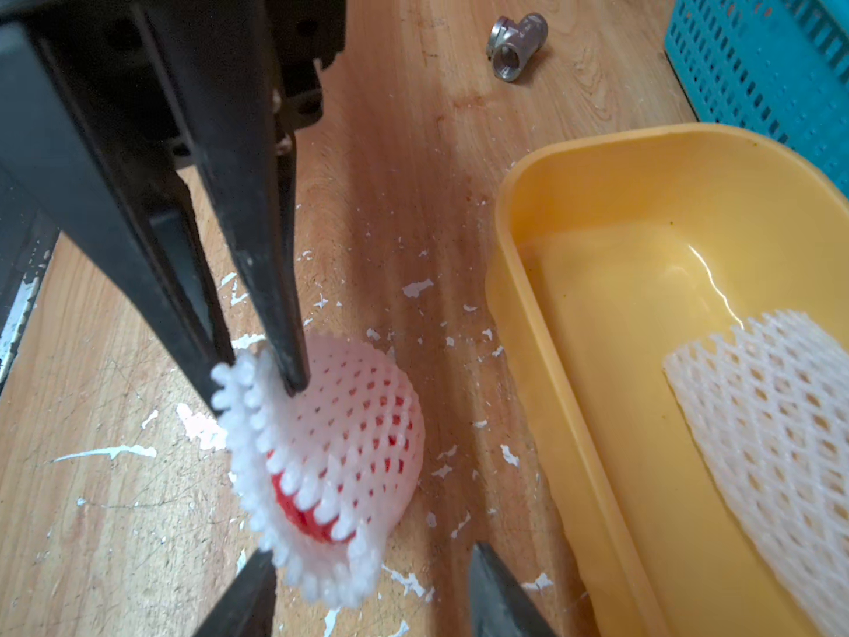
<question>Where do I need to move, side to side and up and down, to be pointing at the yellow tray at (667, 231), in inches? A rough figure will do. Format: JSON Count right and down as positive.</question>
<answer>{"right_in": 7, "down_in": -1}</answer>
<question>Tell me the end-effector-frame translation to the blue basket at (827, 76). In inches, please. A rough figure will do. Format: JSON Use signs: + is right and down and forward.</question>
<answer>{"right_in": 9, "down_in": -4, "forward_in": 7}</answer>
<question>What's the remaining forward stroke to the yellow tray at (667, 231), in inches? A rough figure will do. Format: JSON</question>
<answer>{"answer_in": 7}</answer>
